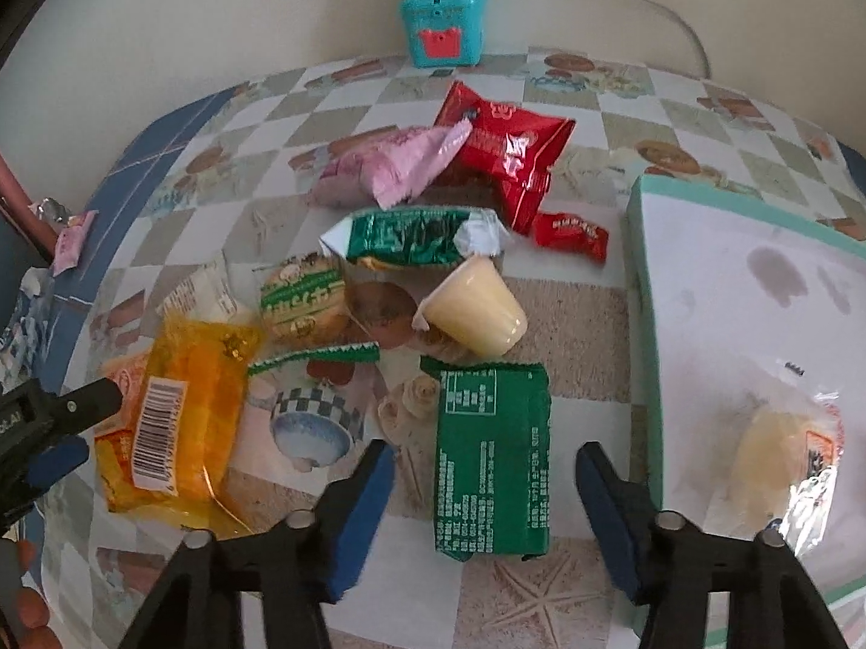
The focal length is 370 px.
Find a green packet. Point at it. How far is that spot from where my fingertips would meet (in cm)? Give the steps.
Where the fingertips would meet: at (484, 451), depth: about 12.9 cm
Green packet: at (492, 454), depth: about 13.1 cm
Ahead = object depth - fingertip depth = 13.1 - 12.9 = 0.2 cm
Right of the fingertips: about 0.3 cm
Down from the fingertips: about 0.2 cm
Distance = sqrt(ahead^2 + right^2 + down^2) = sqrt(0.2^2 + 0.3^2 + 0.2^2) = 0.4 cm
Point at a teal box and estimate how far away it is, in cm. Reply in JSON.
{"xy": [441, 28], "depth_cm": 25.8}
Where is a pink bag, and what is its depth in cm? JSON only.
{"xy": [396, 166], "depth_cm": 15.4}
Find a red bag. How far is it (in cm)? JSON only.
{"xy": [508, 148], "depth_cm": 17.0}
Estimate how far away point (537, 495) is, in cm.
12.5
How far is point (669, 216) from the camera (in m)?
0.199
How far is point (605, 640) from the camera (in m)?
0.118
